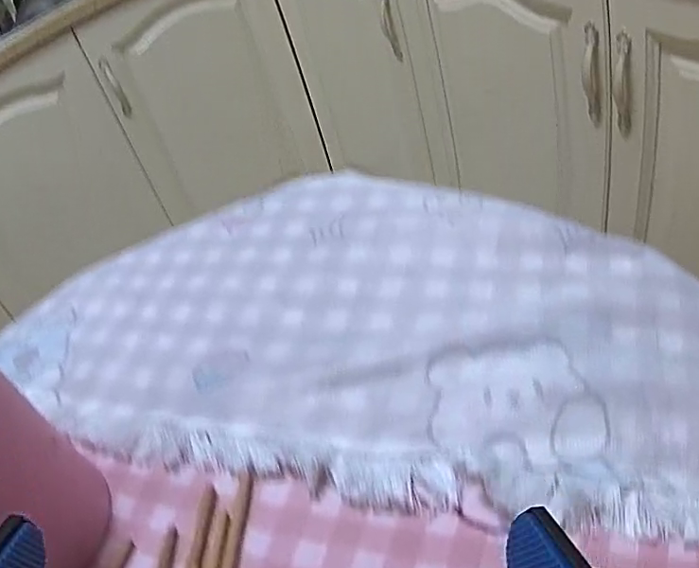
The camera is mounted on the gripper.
The estimated depth of pixel 198,503 from the camera is 9.3 in.
From the lens, pixel 522,247 is about 12.0 in away.
Measured from the camera, pixel 435,154 is 43.2 in away.
The distance from the camera to pixel 238,523 comes out to 8.8 in.
Pixel 135,54 appears at a camera distance of 41.8 in.
